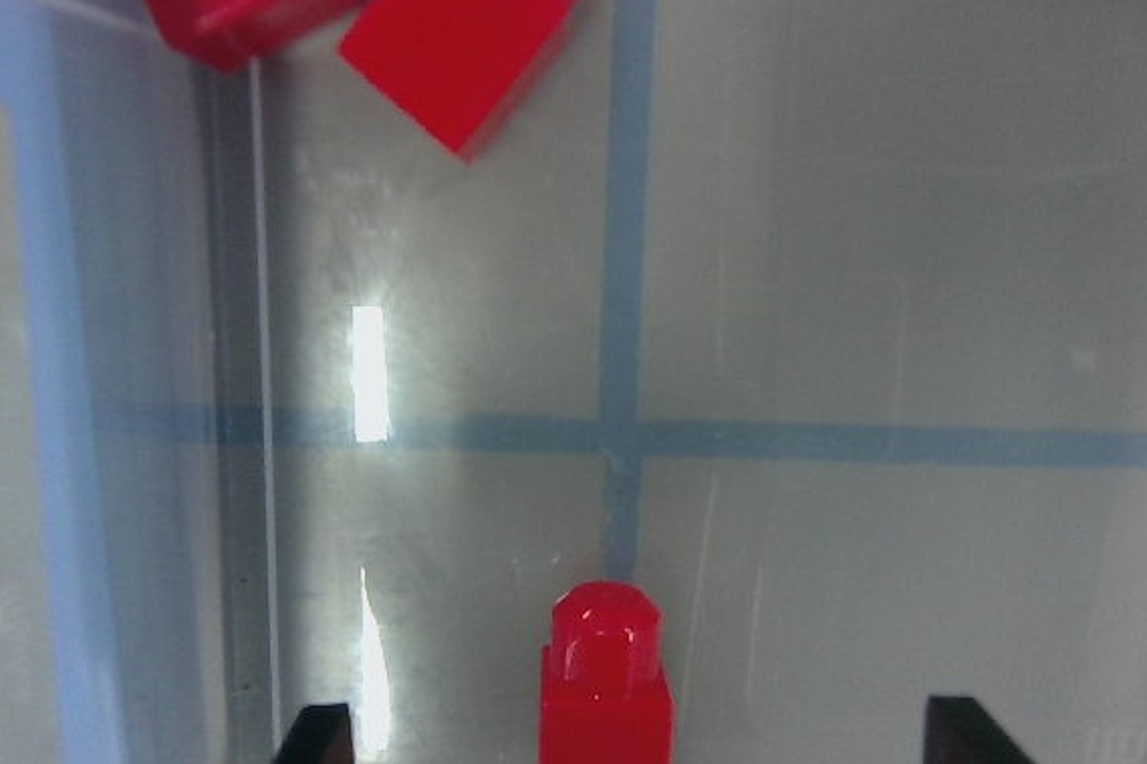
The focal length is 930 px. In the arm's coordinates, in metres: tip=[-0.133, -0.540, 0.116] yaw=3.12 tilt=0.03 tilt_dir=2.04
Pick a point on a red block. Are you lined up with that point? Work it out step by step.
Red block: at (603, 750)
Going straight down, the gripper lands at: (597, 535)
Error right in the picture ≈ 0.000 m
Error up in the picture ≈ -0.051 m
Picture right, in the arm's axes = (cos(yaw), sin(yaw)) = (cos(3.12), sin(3.12)) = (-1.000, 0.022)
Picture up, in the arm's axes = (-sin(yaw), cos(yaw)) = (-0.022, -1.000)
Move = error right × picture right + error up × picture up = 0.000 × (-1.000, 0.022) + (-0.051) × (-0.022, -1.000) = (0.001, 0.051) m
Target = tip + move = (-0.133, -0.540) + (0.001, 0.051) = (-0.132, -0.489) m
Distance to move = √(0.001² + 0.051²) = 0.051 m
Lined up (within 0.02 m)? 0.051 ≥ 0.02, so no
